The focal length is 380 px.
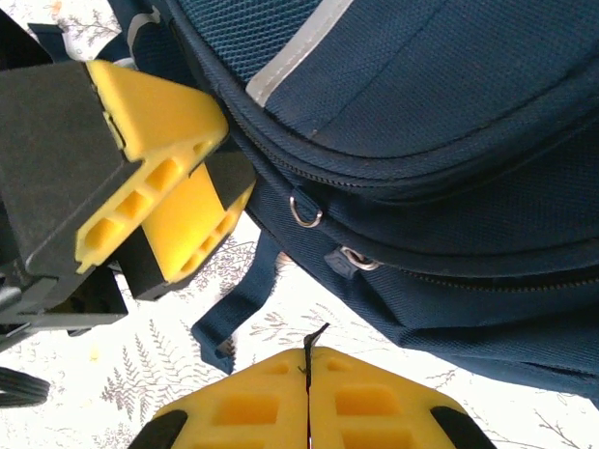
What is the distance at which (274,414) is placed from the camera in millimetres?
71

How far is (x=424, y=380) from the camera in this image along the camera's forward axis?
21.5cm

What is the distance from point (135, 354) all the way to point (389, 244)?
266 mm

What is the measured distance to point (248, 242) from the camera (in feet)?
0.872

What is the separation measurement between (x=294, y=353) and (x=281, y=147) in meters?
0.056

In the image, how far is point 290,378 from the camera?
0.073 meters

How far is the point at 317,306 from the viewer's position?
243mm

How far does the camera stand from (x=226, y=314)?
0.849ft

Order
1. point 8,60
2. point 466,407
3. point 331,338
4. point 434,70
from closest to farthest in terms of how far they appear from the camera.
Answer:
point 434,70
point 8,60
point 466,407
point 331,338

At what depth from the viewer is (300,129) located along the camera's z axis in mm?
104

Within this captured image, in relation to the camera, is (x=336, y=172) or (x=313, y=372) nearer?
(x=313, y=372)

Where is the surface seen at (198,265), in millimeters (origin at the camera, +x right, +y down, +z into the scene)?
(-46, 19, 174)

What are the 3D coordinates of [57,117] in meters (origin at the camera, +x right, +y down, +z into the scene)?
(-0.065, -0.029, 0.100)

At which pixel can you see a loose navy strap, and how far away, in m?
(237,309), 0.258 m

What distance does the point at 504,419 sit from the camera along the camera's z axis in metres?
0.198

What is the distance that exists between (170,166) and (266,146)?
3.0 centimetres

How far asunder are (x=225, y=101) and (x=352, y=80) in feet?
0.149
